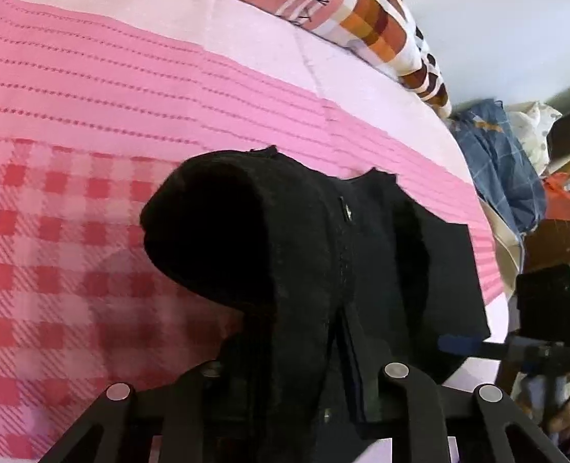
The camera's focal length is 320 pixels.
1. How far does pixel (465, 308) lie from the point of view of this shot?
374 mm
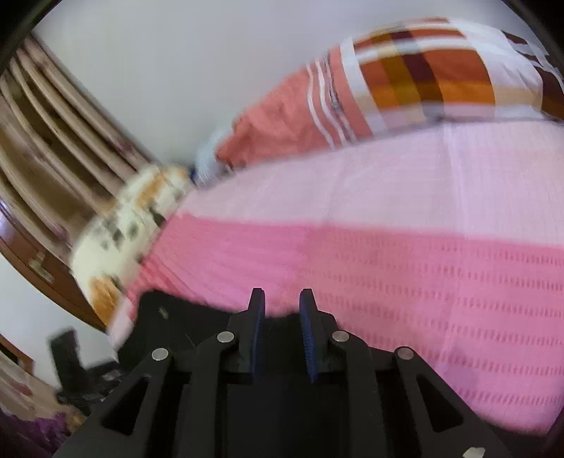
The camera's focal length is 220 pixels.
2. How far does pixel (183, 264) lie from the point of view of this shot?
343 mm
